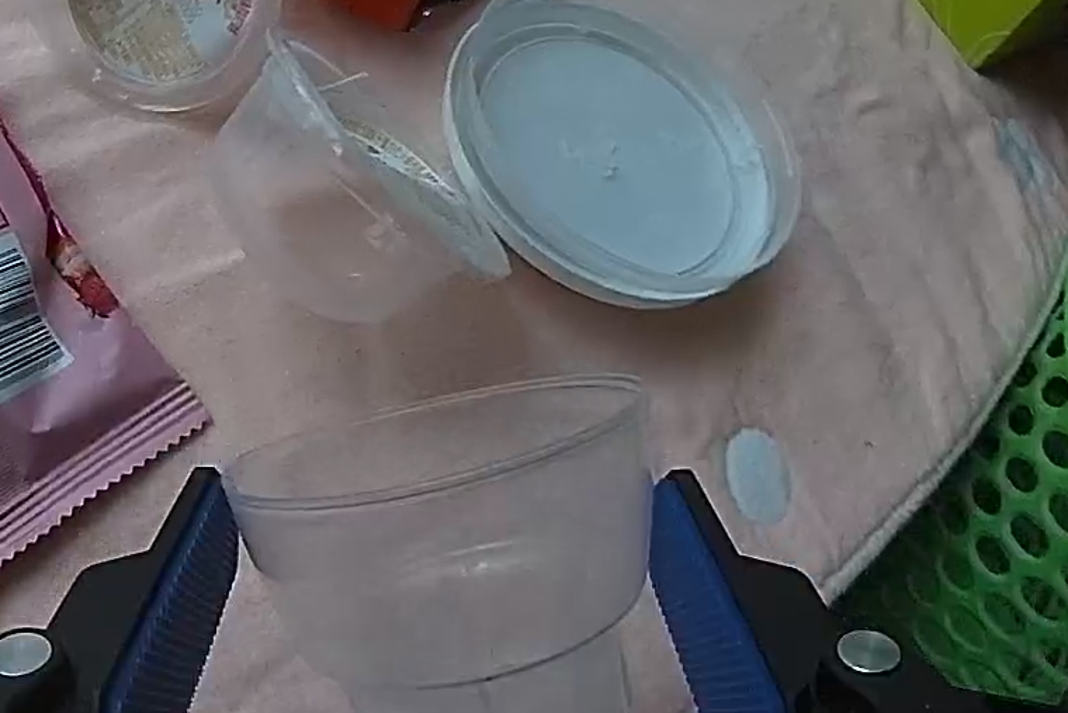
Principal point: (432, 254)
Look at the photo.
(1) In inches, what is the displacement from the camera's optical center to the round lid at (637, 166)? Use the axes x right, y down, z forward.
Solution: (2.1, -1.1, 8.7)
